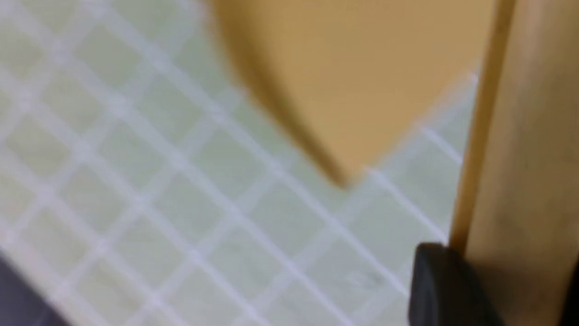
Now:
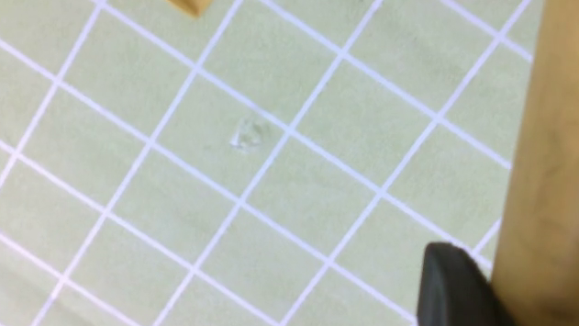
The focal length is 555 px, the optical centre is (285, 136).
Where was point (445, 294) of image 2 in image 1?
on the gripper
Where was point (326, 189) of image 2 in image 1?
out of view
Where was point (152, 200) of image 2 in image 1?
[325, 323]
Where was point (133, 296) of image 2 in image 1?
out of view
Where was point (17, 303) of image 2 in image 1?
out of view
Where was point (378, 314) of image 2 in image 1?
out of view
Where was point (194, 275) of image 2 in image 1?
out of view
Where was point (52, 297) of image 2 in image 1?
out of view
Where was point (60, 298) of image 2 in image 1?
out of view
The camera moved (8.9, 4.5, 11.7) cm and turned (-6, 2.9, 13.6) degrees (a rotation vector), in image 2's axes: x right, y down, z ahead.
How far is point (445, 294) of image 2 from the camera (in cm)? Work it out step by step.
Same point in image 1: it moves with the camera, so can't triangulate
Depth: about 9.1 cm
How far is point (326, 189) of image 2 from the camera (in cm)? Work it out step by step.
Same point in image 1: out of view, so can't triangulate
Depth: about 24.2 cm
